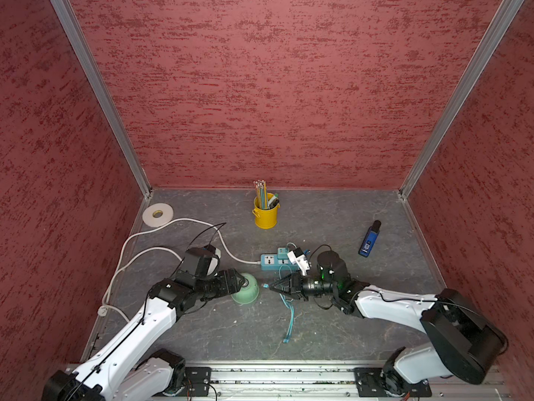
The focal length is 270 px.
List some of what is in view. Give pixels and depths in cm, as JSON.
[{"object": "white tape roll", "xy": [154, 217], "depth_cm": 112.5}, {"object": "pencils bundle in bucket", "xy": [262, 204], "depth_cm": 104.2}]
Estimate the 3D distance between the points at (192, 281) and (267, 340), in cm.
35.8
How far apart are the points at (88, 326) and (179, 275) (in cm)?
48.4
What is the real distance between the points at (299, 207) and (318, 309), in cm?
44.4
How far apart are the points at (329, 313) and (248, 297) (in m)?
0.279
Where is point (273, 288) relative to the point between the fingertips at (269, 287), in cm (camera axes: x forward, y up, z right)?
-1.0, 0.0, 1.1
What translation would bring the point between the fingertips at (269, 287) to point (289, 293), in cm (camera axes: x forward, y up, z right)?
-4.8, -0.5, 5.2
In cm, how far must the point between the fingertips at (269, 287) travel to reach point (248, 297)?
7.6
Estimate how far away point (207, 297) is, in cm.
69.9
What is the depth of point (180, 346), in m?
0.822
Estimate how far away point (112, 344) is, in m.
0.461
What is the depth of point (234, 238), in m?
1.075
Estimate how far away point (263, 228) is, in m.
1.096
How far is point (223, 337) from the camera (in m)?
0.835
